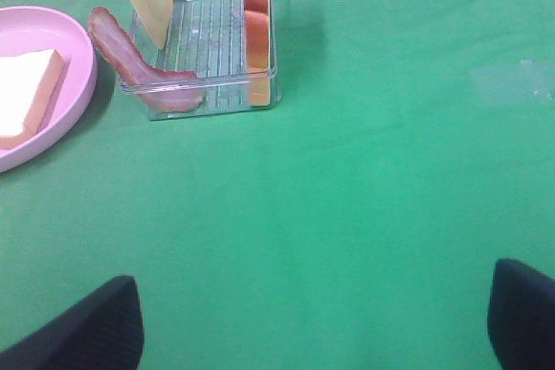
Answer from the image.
To shove the bacon strip at column 111, row 40 toward the middle of the image, which side of it do you press on, left or right?
Options: left | right
left

With the camera held level facing north, which way from centre lies the bread slice at column 31, row 75, east or west?
Options: east | west
west

